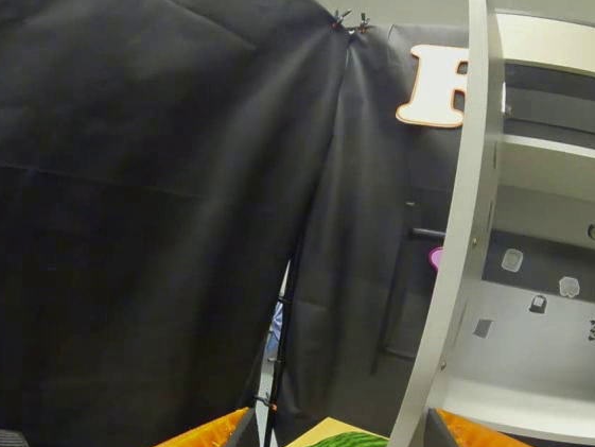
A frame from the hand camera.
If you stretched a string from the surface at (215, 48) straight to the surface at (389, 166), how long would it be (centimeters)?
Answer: Roughly 52.6 centimeters
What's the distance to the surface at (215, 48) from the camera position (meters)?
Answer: Roughly 0.550 meters
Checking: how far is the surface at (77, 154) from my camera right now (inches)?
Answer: Roughly 16.0 inches
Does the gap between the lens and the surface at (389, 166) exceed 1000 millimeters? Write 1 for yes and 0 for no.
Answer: 0
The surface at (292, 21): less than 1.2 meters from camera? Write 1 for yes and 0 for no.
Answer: 1
